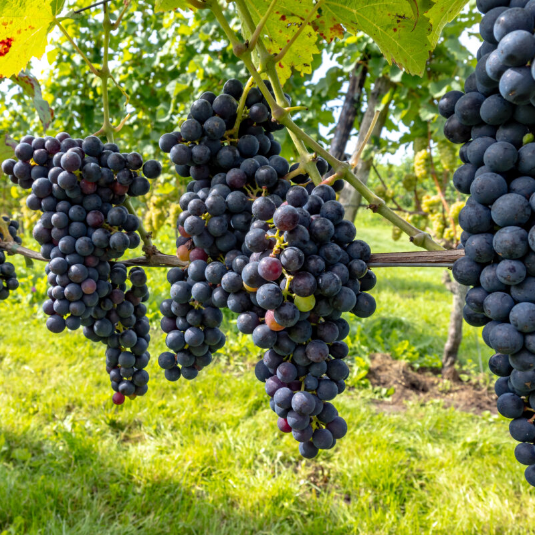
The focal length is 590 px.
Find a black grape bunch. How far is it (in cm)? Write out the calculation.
Location: (219, 217)
Edge pixels: (187, 378), (243, 84)
Apparent size = √((243 - 187)² + (378 - 84)²) = 299 px
True size ≈ 17.7 cm
Depth = focal length × true size / apparent size = 590 × 17.7 / 299 = 34.9 cm
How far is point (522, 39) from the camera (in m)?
0.256
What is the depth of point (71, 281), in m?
0.414
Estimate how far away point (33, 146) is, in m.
0.421
